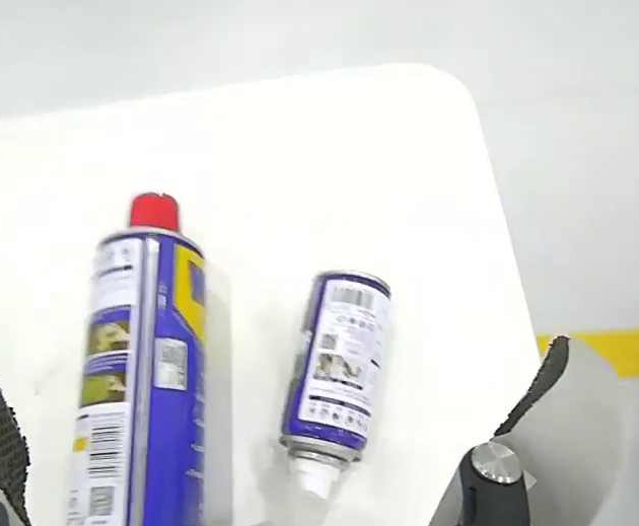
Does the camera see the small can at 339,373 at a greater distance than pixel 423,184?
no
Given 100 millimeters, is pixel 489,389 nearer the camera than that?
no
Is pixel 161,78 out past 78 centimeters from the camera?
yes
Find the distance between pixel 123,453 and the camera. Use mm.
203 millimeters
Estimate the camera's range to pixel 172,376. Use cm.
22.6 centimeters
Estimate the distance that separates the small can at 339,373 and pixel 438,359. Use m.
0.073 meters
